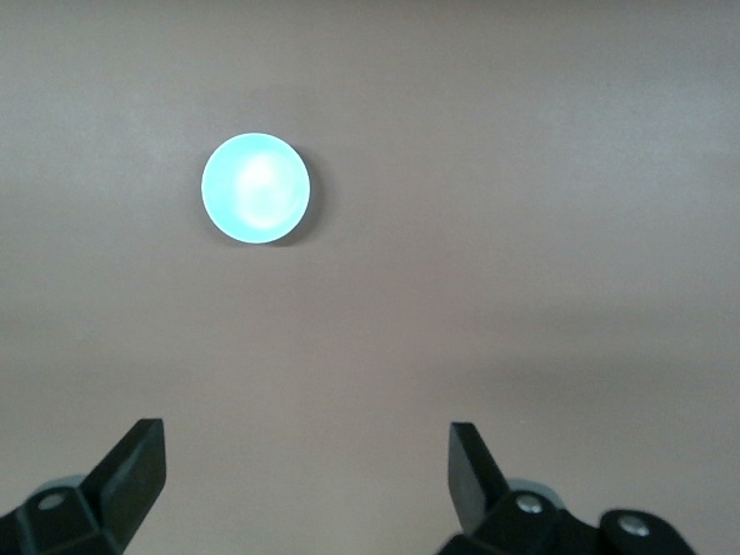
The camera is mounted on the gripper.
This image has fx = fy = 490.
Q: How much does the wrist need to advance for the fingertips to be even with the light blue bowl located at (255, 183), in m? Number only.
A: 0.413
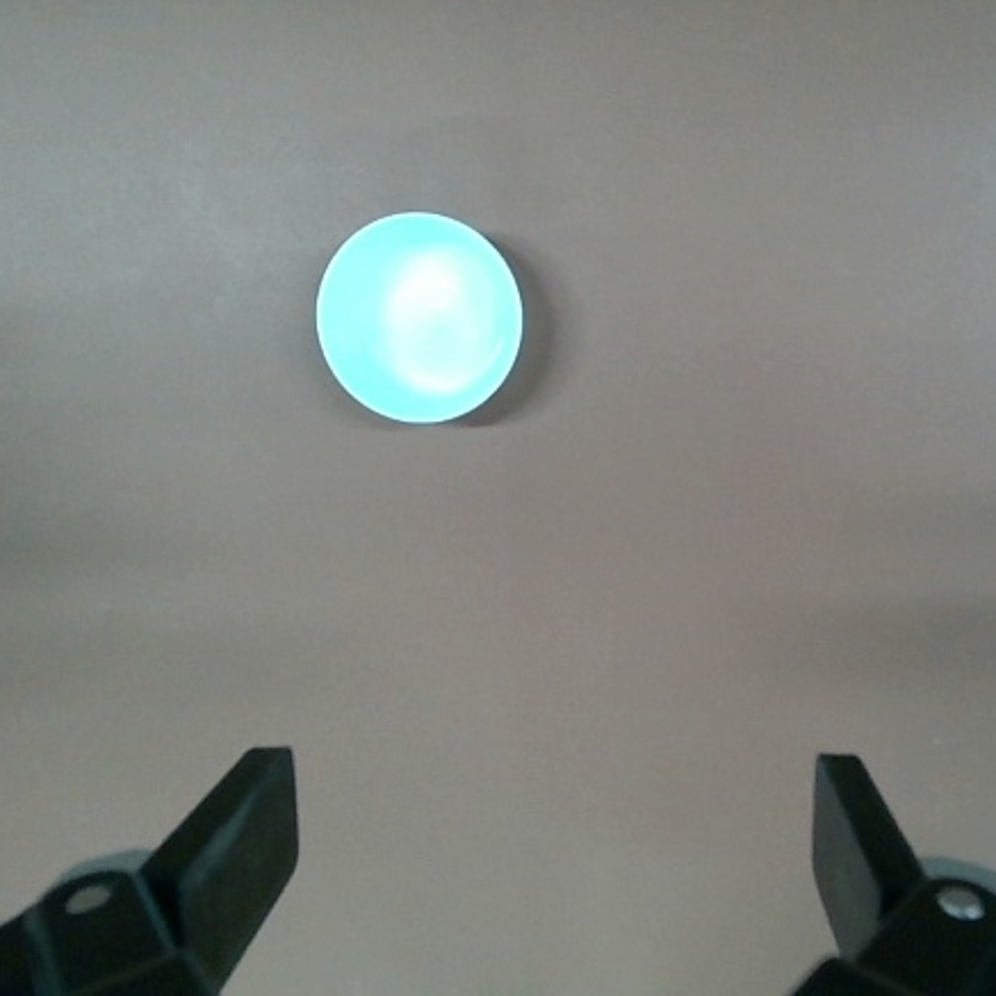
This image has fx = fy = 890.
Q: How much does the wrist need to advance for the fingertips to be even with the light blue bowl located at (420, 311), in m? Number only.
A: 0.389
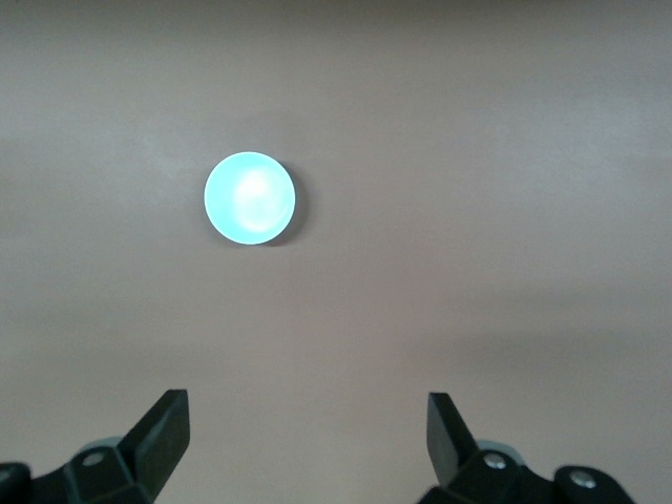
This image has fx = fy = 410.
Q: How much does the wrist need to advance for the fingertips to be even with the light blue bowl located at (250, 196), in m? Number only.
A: 0.413
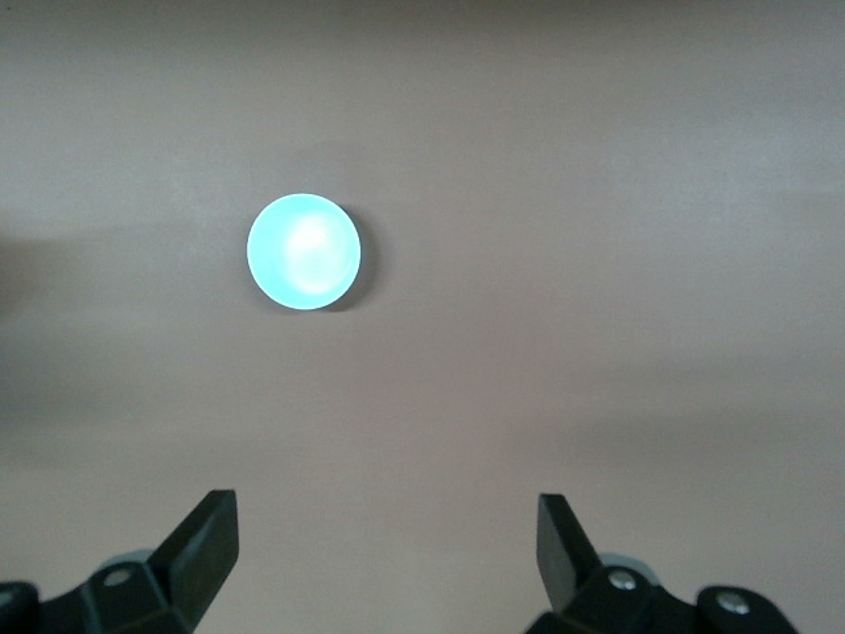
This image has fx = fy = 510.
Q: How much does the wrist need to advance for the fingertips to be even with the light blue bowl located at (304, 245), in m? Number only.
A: 0.413
